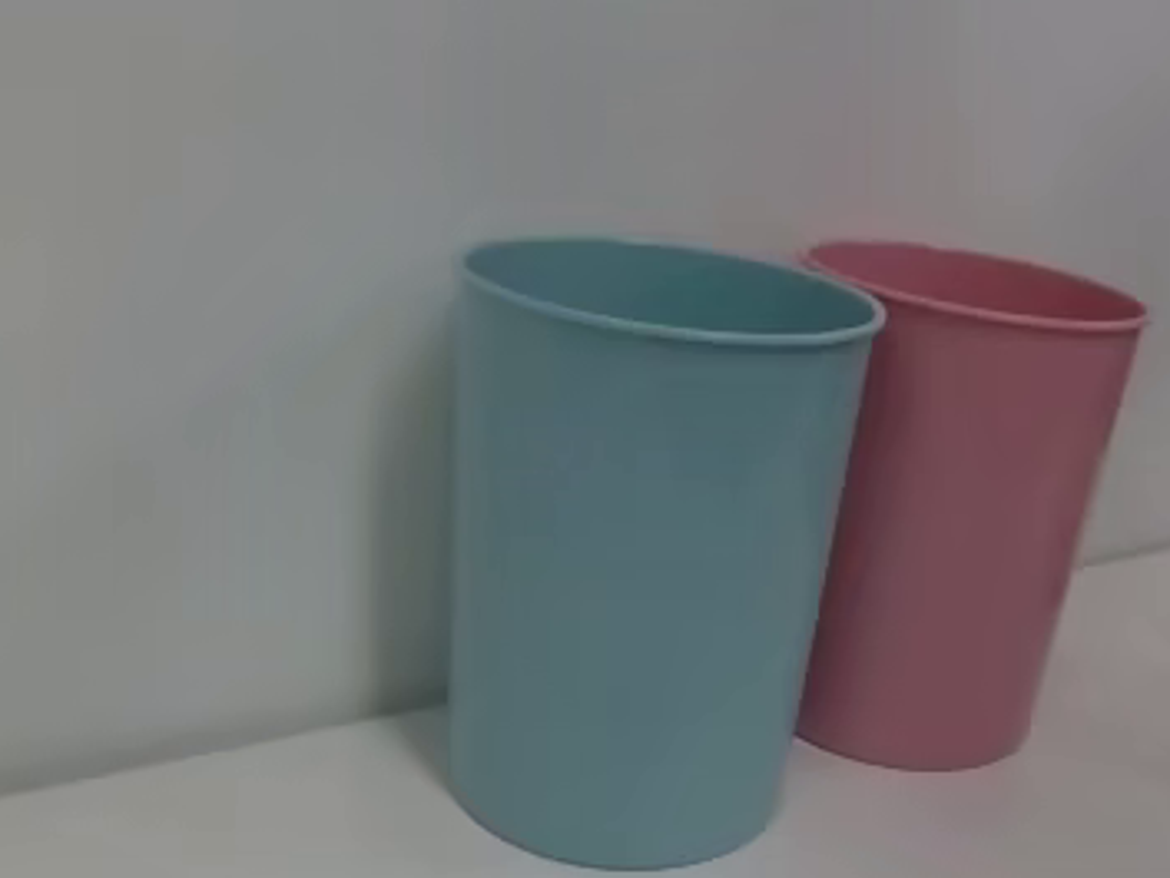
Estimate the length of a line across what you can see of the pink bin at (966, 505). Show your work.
Physical size ≈ 25.9 cm
Edges: (970, 767), (974, 253)
Size in pixels = √((974 - 970)² + (767 - 253)²) = 514 px
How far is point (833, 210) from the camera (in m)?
0.64
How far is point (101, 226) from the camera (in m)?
0.46
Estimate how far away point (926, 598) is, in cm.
58.6
